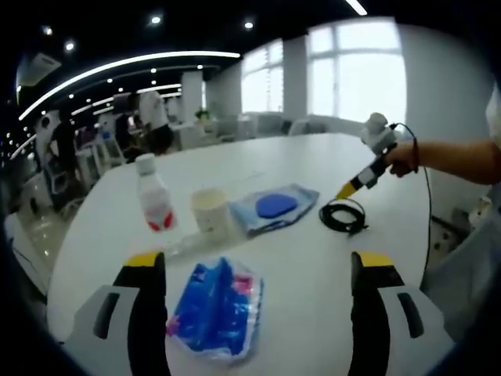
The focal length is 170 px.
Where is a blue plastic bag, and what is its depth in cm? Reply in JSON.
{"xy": [214, 321], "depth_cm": 12.9}
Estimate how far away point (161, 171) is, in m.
0.63
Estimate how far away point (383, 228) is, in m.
0.29
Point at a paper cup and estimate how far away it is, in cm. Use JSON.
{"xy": [209, 207], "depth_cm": 26.4}
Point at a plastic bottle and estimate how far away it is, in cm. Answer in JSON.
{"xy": [153, 195], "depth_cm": 20.4}
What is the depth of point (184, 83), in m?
4.35
